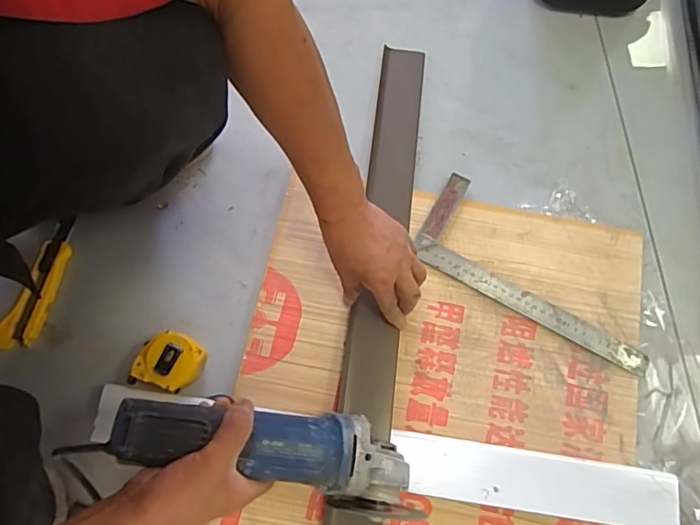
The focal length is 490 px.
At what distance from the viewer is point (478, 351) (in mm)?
571

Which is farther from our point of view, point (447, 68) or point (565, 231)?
point (447, 68)

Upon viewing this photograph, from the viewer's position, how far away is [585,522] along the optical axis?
0.52 metres

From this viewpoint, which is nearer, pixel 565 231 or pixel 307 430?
pixel 307 430

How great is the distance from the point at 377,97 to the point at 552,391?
1.485 feet

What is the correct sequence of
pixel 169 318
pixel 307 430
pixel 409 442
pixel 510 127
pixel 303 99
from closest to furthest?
pixel 303 99 < pixel 307 430 < pixel 409 442 < pixel 169 318 < pixel 510 127

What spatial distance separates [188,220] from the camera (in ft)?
2.05

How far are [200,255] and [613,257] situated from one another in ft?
1.67

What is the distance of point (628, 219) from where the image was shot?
62.9 centimetres

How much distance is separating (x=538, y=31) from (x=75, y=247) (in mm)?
707

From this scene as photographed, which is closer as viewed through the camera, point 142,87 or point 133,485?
point 142,87

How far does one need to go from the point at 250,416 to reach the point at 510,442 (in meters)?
0.29

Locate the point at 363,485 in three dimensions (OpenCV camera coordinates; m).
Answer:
(0.012, 0.200, 0.442)

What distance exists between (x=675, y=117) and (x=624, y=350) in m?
0.34

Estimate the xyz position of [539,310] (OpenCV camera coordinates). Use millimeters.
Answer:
(222, 57, 581)

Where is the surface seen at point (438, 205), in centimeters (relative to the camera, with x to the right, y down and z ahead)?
(11.1, -7.1, 61.9)

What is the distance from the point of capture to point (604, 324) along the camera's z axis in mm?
581

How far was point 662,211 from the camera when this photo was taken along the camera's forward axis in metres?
0.64

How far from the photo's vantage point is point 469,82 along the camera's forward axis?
0.70 metres

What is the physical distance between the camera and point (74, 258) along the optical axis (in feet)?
2.00

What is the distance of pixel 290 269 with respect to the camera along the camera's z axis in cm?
59.1

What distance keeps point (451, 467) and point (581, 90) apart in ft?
1.77

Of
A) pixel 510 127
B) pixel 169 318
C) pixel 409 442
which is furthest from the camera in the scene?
pixel 510 127
